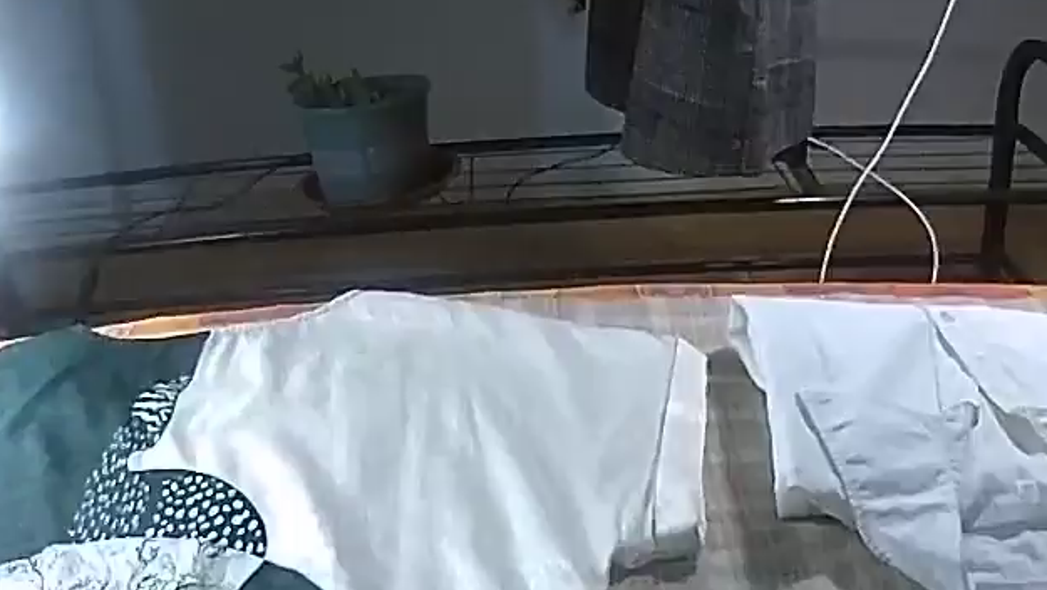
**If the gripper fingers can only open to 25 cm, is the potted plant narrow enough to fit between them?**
Yes.

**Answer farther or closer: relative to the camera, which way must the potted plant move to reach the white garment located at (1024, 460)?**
Closer.

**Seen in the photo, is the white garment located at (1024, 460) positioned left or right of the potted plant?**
Right.

